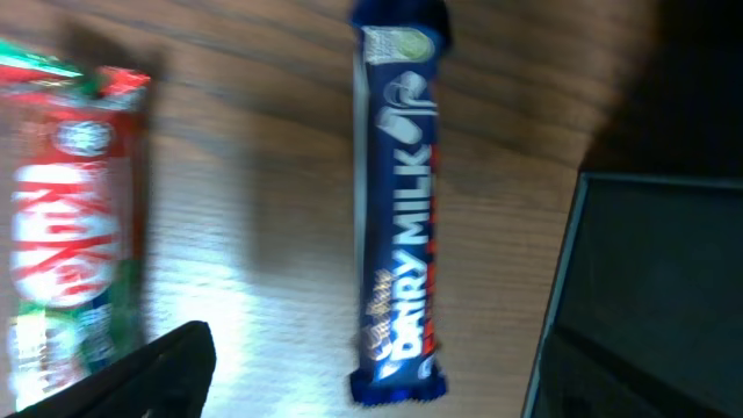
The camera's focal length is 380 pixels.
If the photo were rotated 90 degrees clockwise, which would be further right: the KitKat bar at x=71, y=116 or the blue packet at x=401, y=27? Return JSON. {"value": "the blue packet"}
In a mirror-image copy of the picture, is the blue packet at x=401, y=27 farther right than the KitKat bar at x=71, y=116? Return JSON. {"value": "no"}
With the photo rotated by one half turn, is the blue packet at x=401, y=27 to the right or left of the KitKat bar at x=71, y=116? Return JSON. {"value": "left"}
